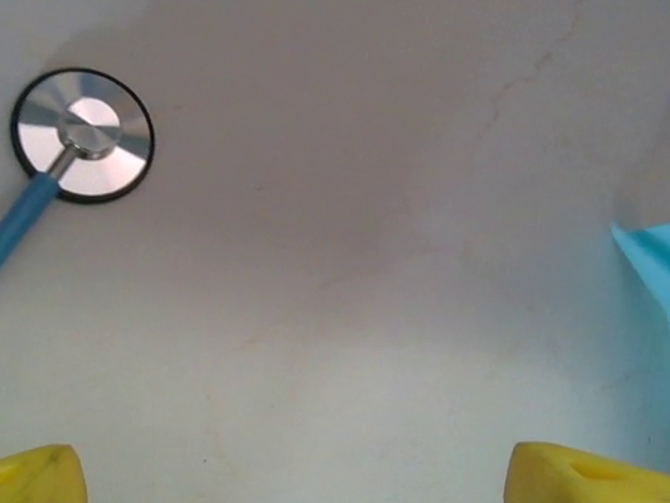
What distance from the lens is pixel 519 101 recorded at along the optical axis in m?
0.32

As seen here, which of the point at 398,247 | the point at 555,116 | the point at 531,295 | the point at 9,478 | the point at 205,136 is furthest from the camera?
the point at 555,116

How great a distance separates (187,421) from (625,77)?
337mm

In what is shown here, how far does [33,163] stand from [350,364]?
0.443ft

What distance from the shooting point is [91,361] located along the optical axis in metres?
0.18

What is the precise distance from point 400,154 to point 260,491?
152 mm

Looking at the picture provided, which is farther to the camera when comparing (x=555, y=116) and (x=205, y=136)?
(x=555, y=116)

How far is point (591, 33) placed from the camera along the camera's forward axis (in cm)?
36.6

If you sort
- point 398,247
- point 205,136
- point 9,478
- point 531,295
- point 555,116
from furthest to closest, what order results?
point 555,116 > point 531,295 > point 398,247 > point 205,136 > point 9,478

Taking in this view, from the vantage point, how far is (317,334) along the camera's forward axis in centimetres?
22.6

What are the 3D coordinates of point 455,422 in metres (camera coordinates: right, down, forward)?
(0.051, 0.073, 0.255)

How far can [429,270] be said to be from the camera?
0.26 m

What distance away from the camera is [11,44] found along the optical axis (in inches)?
7.22

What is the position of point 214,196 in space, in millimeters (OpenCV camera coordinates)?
(-44, -20, 213)

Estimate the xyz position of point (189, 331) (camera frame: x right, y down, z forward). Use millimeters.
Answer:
(-50, 28, 199)

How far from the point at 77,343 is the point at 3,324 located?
2.2 cm

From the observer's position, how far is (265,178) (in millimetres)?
226

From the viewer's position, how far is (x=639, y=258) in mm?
338

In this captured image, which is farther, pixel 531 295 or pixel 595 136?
pixel 595 136

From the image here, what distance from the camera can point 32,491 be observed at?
7.4 cm

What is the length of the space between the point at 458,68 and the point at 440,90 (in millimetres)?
19

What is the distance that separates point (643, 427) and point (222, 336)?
9.60 inches

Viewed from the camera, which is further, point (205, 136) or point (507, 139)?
point (507, 139)
